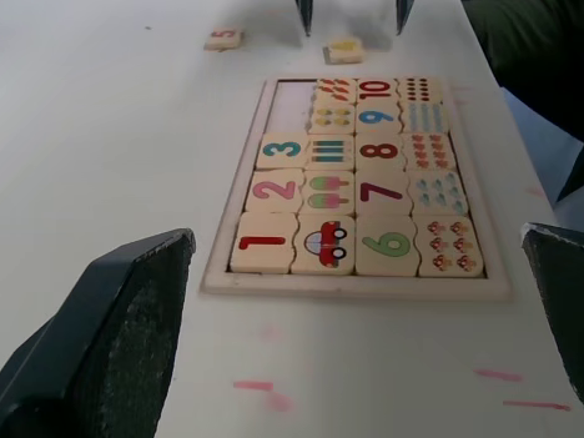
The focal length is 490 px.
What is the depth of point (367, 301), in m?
0.210
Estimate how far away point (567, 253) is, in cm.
8.5
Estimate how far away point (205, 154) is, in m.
0.296
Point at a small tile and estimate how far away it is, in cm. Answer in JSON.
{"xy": [326, 236], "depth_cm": 23.5}
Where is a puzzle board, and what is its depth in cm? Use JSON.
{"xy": [356, 201], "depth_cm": 25.2}
